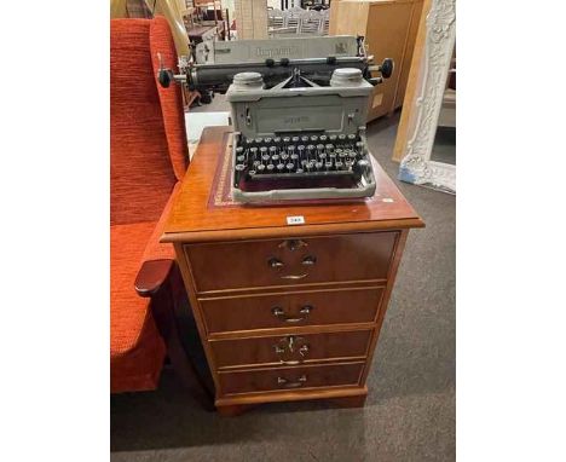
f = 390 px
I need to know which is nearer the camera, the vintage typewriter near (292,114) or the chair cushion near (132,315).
the vintage typewriter
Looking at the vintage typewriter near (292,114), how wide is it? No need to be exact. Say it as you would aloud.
forty-two centimetres
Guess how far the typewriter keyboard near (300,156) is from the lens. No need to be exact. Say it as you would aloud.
eighty-three centimetres
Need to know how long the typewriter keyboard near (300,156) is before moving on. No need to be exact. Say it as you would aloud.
twenty-eight centimetres
